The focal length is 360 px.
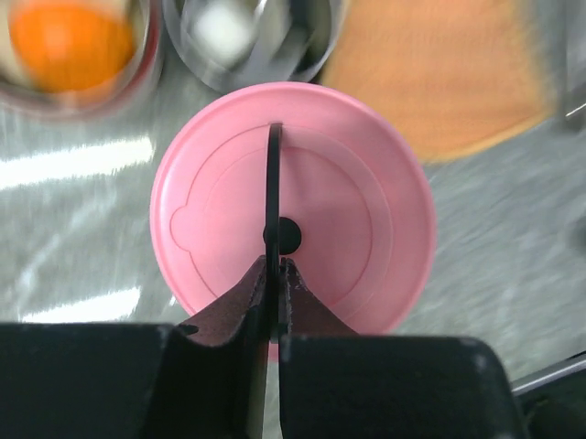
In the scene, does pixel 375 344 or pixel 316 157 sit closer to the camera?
pixel 375 344

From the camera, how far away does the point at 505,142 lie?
37.9 centimetres

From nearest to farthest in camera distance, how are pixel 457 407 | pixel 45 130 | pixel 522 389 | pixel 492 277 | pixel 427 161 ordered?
1. pixel 457 407
2. pixel 45 130
3. pixel 427 161
4. pixel 492 277
5. pixel 522 389

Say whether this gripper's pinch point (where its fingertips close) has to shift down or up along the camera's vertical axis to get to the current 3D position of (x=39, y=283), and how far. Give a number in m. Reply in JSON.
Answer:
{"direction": "down", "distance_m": 0.031}

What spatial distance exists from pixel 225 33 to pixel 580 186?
0.43 metres

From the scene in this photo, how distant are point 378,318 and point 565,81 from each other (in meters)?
0.41

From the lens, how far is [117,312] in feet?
0.98

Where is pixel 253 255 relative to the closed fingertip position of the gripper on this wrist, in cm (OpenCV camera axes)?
(-1.0, -0.3, 0.2)

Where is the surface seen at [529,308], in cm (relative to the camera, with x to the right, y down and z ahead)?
(28.2, 10.3, 42.0)

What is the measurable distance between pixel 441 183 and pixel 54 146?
13.68 inches

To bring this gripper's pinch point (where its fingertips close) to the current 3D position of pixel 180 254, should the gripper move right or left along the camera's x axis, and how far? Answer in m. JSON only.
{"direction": "left", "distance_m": 0.041}

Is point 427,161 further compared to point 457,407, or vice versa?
point 427,161

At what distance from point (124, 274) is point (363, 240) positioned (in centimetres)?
22.8

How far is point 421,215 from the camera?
0.14 m

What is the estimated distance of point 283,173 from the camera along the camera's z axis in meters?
0.14

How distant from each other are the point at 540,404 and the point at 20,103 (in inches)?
22.85

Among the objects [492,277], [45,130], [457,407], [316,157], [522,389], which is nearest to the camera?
[457,407]

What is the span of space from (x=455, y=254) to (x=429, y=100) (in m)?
0.16

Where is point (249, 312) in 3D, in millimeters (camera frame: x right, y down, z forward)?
(-10, 22, 87)

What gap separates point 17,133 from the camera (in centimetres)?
26.3

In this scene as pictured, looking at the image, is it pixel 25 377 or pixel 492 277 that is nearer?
pixel 25 377

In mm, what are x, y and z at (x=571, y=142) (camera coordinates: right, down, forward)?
(318, -91, 402)

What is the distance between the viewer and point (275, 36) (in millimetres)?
266

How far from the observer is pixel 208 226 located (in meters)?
0.15

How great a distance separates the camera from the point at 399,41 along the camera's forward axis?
323 millimetres

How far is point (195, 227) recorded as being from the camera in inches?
5.98

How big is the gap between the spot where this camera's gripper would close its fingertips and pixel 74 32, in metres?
0.16
